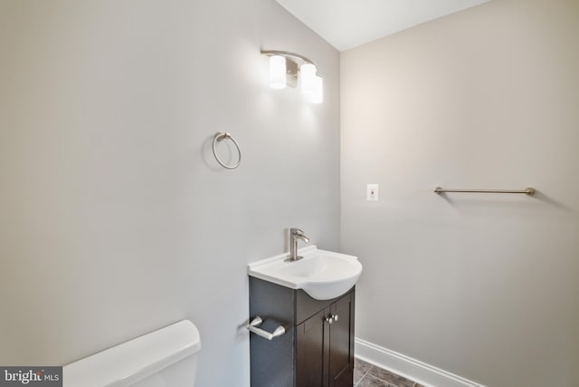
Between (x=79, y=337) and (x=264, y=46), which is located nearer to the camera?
(x=79, y=337)

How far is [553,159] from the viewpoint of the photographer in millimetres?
1376

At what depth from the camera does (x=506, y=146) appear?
149 cm

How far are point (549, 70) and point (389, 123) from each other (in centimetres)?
84

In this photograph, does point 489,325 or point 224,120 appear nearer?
point 224,120

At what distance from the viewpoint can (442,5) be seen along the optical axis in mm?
1562

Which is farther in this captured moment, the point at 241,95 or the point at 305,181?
the point at 305,181

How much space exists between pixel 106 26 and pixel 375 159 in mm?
1689

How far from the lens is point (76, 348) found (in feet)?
2.74

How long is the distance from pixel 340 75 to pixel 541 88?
1238 mm

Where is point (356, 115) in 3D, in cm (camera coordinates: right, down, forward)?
(53, -61, 203)

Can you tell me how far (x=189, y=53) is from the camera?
112 cm

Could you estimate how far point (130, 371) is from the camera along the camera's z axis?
798 mm

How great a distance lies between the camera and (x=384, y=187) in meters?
1.92

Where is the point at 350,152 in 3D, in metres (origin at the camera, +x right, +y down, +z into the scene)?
(0.49, -0.32, 2.07)

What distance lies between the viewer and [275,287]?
1.29m

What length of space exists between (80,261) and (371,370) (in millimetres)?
1981

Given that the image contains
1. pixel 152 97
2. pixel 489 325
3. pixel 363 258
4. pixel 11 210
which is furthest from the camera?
pixel 363 258

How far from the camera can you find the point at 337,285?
1.26m

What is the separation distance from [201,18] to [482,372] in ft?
8.14

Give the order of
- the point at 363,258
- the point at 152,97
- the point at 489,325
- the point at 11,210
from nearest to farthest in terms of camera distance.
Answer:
the point at 11,210
the point at 152,97
the point at 489,325
the point at 363,258

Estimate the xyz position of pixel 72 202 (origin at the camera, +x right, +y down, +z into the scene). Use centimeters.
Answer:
(-69, 3, 83)

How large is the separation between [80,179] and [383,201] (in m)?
1.75
